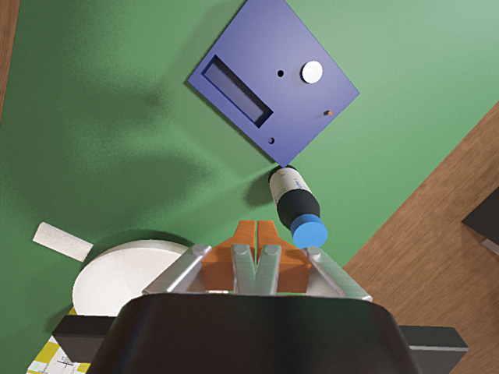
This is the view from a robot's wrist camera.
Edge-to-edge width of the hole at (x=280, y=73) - 0.7 centimetres
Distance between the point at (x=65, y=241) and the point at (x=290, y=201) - 33.8 centimetres
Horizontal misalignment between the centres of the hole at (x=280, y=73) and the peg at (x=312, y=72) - 3.1 centimetres
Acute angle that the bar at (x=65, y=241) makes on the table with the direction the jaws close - 36°
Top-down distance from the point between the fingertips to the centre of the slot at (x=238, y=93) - 5.2 centimetres
